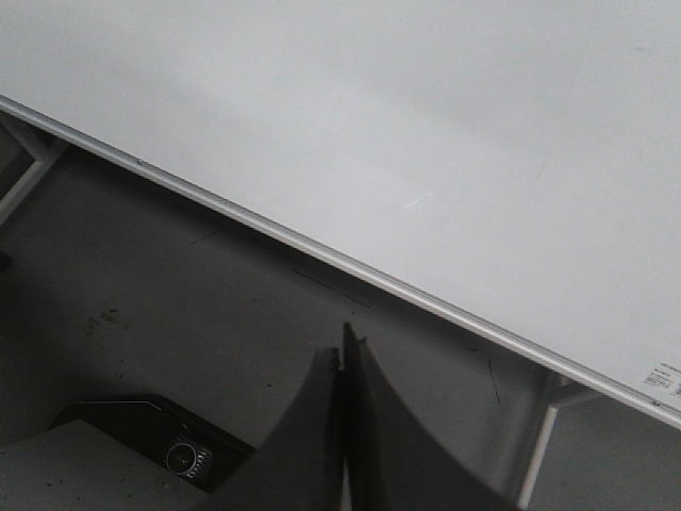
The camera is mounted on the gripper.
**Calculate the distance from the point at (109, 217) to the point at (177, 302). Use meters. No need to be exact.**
0.29 m

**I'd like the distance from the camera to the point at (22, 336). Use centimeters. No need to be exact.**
117 cm

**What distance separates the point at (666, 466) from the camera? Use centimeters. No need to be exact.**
106 cm

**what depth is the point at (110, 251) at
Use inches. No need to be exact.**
49 in

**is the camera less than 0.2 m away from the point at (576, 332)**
no

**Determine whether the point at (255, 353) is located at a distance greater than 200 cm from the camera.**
no

